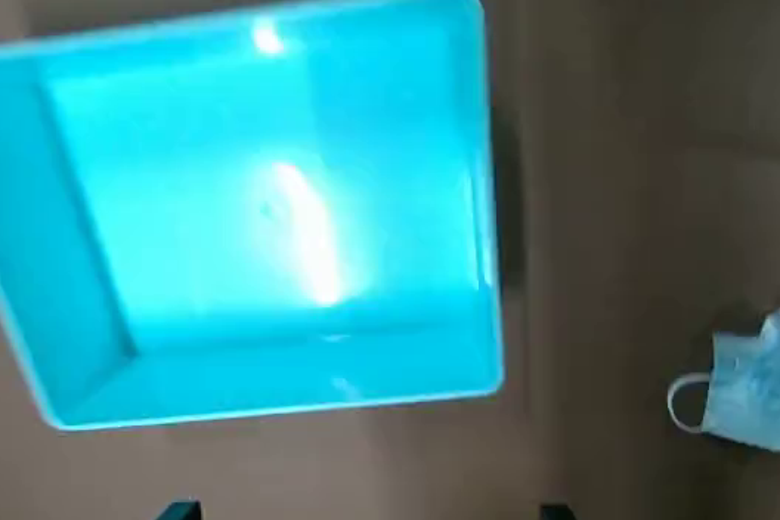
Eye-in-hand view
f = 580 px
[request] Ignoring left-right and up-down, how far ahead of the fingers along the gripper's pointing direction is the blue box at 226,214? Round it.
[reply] 30cm
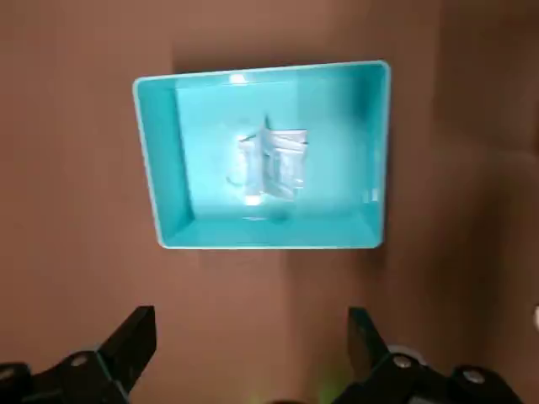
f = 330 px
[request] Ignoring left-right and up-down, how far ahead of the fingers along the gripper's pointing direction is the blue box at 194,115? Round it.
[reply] 38cm
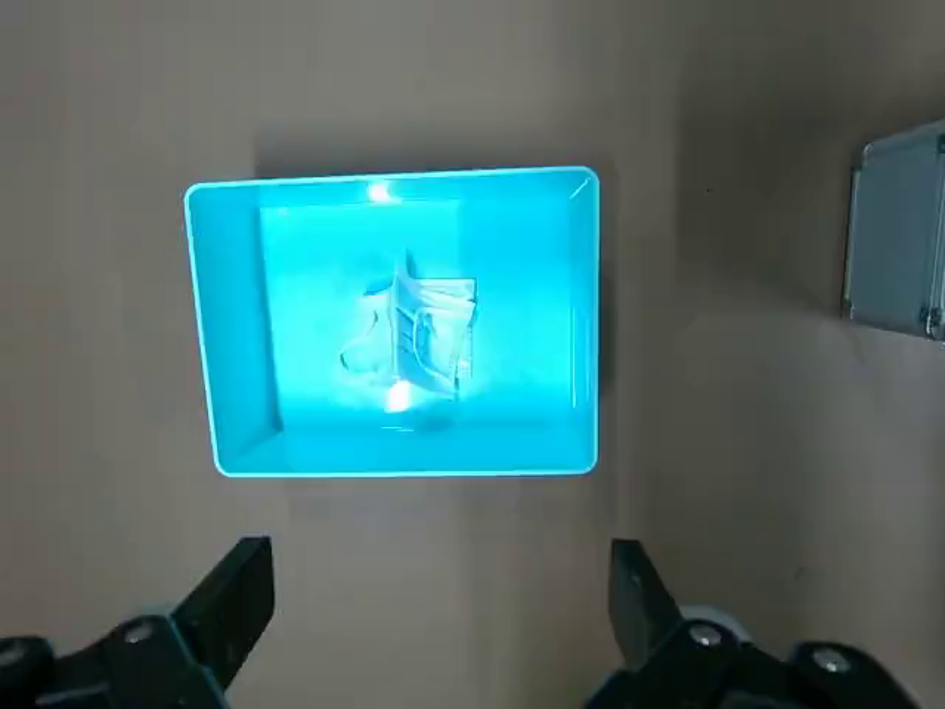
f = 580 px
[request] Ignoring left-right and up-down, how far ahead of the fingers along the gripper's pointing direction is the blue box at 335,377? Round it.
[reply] 41cm
